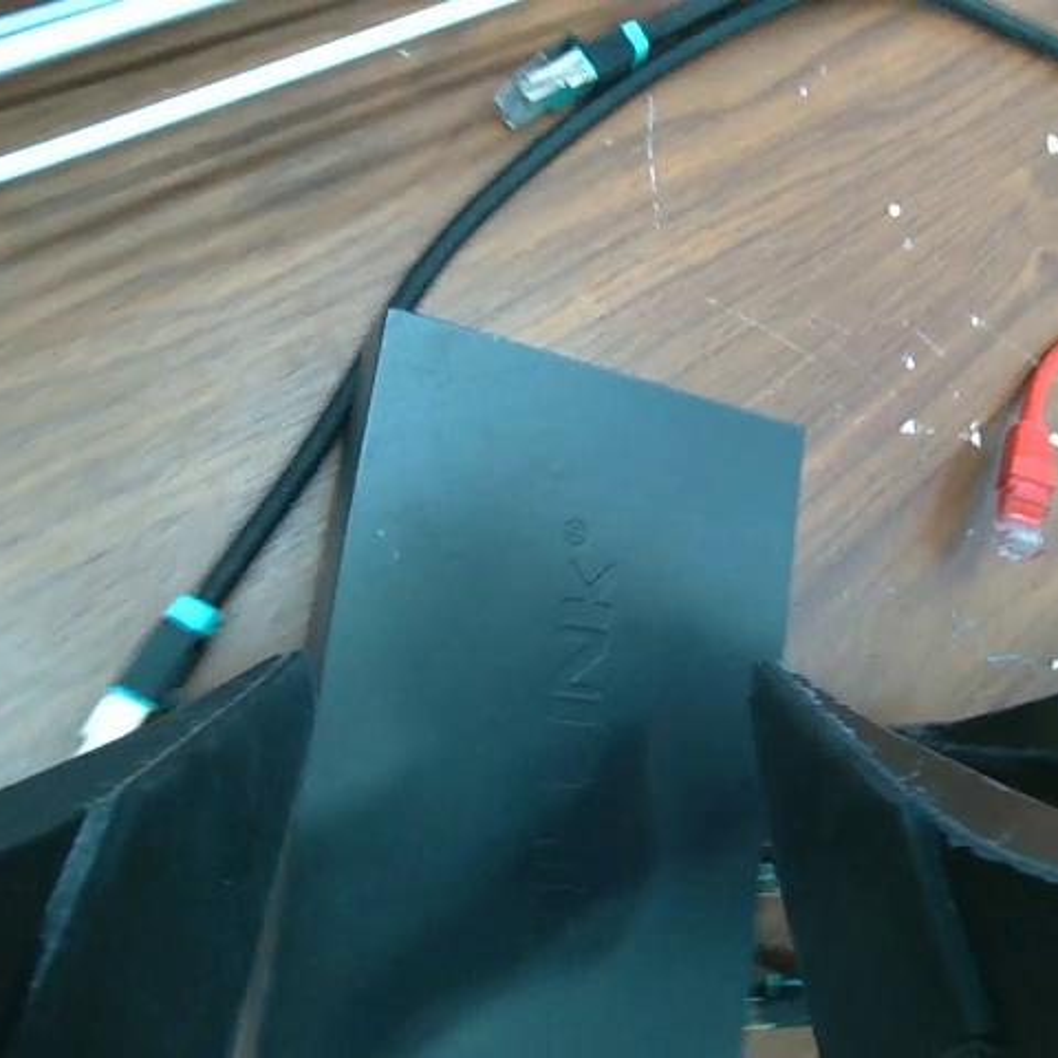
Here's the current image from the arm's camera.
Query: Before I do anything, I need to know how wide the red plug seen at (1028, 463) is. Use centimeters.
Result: 1.5 cm
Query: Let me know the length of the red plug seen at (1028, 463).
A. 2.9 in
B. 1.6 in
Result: B.
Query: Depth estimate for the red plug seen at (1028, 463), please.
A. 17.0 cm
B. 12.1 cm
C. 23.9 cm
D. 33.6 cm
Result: C.
